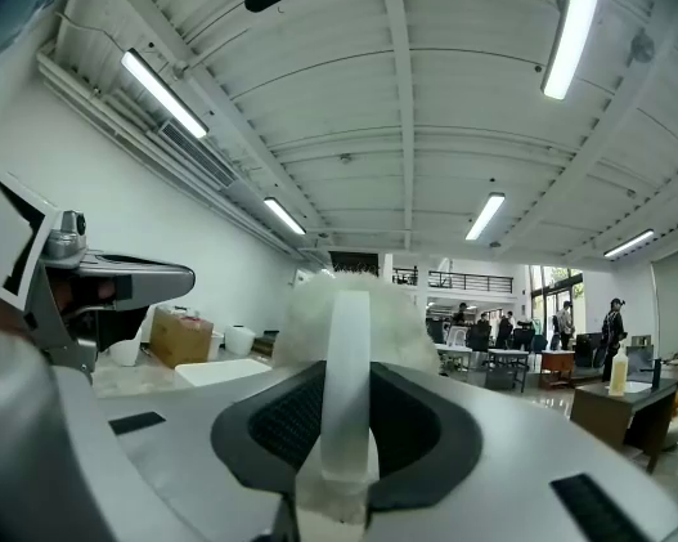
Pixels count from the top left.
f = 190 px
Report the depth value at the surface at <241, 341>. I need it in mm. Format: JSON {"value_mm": 3405}
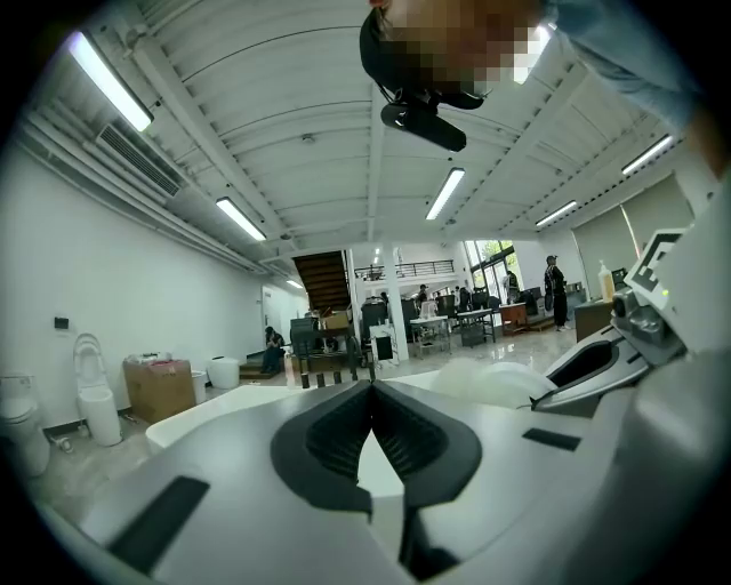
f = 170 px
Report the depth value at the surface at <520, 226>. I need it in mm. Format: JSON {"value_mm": 3595}
